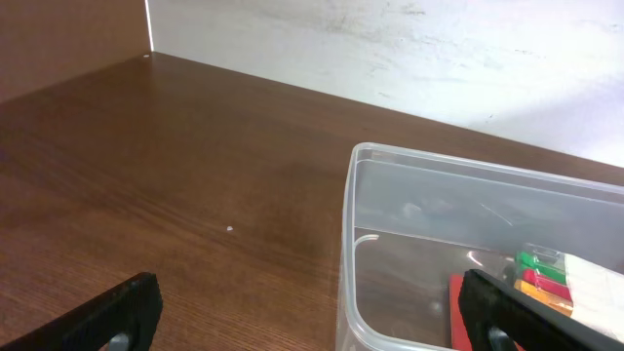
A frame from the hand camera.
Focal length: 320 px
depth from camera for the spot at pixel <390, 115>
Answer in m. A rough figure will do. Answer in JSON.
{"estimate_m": 0.58}
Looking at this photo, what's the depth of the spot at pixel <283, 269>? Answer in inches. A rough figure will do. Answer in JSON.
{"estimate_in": 11}
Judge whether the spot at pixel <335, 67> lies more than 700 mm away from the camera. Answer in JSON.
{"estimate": false}
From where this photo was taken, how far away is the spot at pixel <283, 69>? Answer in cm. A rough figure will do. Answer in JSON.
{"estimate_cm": 63}
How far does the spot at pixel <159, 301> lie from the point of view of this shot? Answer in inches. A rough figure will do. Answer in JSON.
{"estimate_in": 4}
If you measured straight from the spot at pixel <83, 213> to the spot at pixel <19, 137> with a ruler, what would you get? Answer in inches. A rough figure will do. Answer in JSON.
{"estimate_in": 7}
